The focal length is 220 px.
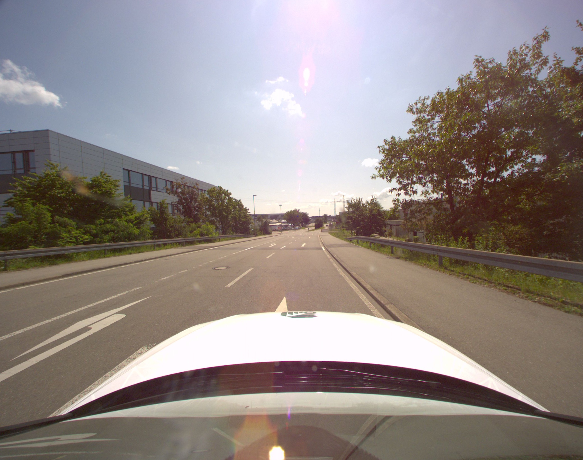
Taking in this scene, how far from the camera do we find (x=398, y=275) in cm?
628

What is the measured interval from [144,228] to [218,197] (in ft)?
62.3

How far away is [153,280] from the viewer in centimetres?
671

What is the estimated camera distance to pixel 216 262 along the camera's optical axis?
10.3 metres

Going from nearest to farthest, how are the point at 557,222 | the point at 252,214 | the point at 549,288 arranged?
the point at 549,288 < the point at 557,222 < the point at 252,214

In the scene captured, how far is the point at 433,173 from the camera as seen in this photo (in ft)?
40.3

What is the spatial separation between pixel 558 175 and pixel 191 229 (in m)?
25.5

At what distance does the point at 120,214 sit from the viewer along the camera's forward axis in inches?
619

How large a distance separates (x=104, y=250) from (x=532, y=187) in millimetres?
19076

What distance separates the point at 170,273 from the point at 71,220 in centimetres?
846

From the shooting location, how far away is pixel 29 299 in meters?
5.01

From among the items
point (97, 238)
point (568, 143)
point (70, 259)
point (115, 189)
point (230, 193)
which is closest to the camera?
point (568, 143)

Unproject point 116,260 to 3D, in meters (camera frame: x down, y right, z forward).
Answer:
(1.55, -8.88, 10.82)

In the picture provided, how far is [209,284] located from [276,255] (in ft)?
21.8

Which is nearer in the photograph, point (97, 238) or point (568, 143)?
point (568, 143)

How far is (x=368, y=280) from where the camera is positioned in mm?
5924

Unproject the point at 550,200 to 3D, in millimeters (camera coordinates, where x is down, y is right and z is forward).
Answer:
(-791, 7239, 6204)

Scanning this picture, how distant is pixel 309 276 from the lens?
7061 millimetres

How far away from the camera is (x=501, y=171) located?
11.4 meters

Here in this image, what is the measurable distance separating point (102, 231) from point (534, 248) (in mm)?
21082

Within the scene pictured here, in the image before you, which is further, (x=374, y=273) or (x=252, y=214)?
(x=252, y=214)

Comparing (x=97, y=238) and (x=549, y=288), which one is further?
(x=97, y=238)

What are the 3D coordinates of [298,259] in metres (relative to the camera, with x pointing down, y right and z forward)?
(1.54, 0.16, 10.95)
